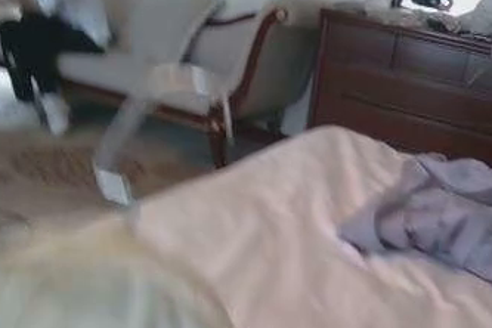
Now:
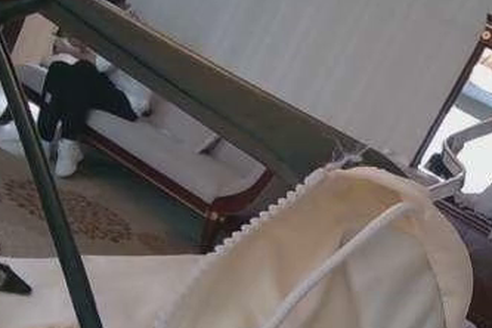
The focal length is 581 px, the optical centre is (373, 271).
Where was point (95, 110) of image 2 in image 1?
[61, 55]
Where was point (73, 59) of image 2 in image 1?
[18, 13]
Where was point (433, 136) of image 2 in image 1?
out of view
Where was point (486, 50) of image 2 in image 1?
out of view
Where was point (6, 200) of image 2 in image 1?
[17, 174]
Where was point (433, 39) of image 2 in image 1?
out of view
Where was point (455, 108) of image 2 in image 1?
out of view
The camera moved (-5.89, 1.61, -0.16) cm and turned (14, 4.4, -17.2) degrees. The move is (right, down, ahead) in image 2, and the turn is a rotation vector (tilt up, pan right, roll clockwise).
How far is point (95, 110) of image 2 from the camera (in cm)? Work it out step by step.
In image 1: (61, 55)
Lens distortion: small
Corrected for the turn = (61, 55) rotated by (-14, -4.4, 17.2) degrees = (84, 115)
Disparity in x = 84 - 95 = -11 px
Pixels from centre = 84 - 373 = -289 px
Depth = (focal length * move right - pixels from centre * move ahead) / disparity = (581 * (-5.89) - (-289) * (-0.16)) / (-11) = (-3422.09 - 46.24) / (-11) = -3468.33 / (-11) = 315.3 cm
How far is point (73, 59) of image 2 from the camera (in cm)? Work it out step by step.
In image 1: (18, 13)
Lens distortion: too large to triangulate
Estimated depth ~ 311.4 cm
